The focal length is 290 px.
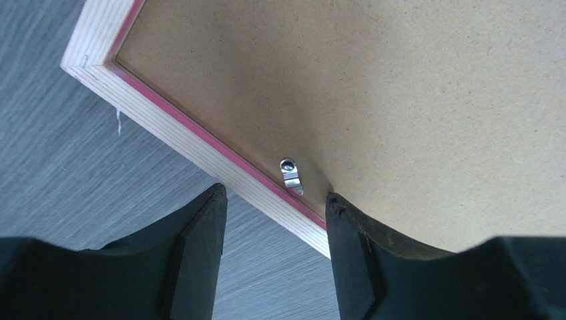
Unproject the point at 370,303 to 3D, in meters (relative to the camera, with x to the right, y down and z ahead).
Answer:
(0.022, 0.036, 0.071)

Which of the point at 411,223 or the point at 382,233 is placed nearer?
the point at 382,233

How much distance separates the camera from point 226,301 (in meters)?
0.236

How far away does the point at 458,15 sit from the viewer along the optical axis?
11.0cm

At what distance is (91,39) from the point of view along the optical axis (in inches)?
4.69

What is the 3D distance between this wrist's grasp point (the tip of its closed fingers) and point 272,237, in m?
0.052

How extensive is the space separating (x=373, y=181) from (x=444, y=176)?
0.120 feet

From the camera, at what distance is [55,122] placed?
15.5cm

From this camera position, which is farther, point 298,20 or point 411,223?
point 411,223

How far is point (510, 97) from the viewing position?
0.125 meters

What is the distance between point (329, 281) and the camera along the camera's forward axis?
0.209 m

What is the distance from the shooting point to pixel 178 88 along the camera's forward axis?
138 mm

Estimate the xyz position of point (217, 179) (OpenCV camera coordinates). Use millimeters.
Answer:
(-38, 11, 165)

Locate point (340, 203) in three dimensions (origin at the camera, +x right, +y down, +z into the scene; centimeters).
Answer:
(2.4, 1.8, 12.1)

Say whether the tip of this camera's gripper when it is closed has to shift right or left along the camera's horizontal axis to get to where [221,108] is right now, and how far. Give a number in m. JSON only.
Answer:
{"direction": "left", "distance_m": 0.027}

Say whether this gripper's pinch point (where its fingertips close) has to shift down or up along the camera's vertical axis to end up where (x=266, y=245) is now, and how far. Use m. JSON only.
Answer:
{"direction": "down", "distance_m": 0.039}

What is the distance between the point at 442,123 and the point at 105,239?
0.747ft

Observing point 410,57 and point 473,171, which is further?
point 473,171

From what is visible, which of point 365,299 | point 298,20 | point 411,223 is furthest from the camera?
point 411,223

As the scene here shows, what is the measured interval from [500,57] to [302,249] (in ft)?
0.486

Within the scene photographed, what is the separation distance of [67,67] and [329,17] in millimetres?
117

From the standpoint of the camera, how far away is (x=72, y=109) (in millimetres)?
150

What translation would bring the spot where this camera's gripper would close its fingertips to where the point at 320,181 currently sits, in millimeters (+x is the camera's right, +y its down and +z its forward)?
(24, -7, 10)

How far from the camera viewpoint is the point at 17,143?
165 mm

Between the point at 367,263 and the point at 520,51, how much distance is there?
11.0cm

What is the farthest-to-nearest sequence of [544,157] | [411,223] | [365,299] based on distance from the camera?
[411,223] > [544,157] > [365,299]

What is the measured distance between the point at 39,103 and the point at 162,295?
5.63 inches
